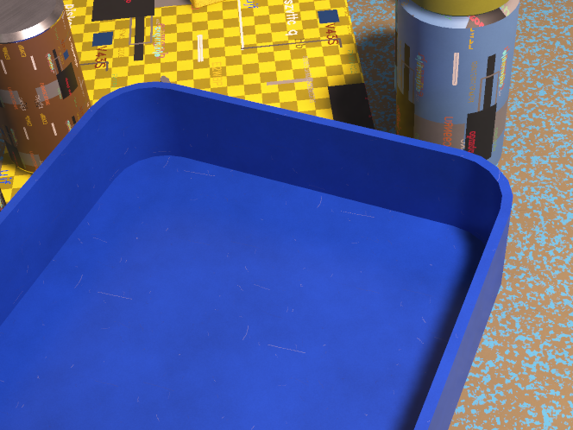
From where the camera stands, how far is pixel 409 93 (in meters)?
0.64

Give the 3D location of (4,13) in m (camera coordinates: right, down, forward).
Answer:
(-0.182, -0.130, 0.647)

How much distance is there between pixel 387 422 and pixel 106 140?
0.910ft

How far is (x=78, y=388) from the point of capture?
0.58 meters

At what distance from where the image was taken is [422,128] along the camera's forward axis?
2.133ft

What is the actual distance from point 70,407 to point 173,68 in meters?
0.32

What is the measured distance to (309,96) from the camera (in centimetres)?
76.0

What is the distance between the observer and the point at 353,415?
0.56 metres

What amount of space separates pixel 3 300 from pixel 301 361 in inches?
7.43

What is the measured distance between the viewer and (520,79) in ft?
2.49

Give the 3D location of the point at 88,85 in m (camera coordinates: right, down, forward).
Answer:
(-0.156, -0.102, 0.787)

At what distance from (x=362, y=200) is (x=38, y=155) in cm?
22.9

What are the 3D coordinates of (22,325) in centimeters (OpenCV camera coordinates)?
(-16.3, 6.9, 61.7)

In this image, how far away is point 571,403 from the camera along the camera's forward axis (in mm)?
555

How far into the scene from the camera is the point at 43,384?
0.58 metres

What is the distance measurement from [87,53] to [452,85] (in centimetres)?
33.9

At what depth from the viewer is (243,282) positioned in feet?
2.06

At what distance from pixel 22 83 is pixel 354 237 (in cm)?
23.9
